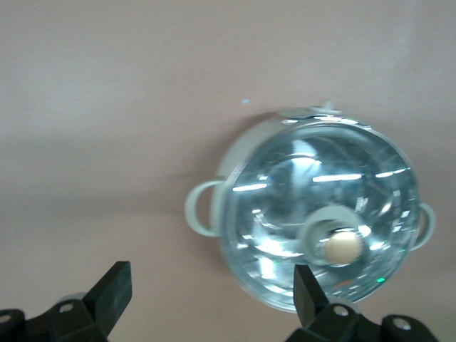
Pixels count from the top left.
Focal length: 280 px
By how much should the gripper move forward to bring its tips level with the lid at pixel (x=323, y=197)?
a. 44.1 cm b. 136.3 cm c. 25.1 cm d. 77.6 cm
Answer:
c
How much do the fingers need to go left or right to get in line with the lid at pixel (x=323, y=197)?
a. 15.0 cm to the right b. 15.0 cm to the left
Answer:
a
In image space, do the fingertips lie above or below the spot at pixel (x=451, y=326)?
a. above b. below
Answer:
a
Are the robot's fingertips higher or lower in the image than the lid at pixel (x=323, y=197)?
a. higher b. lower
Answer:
b
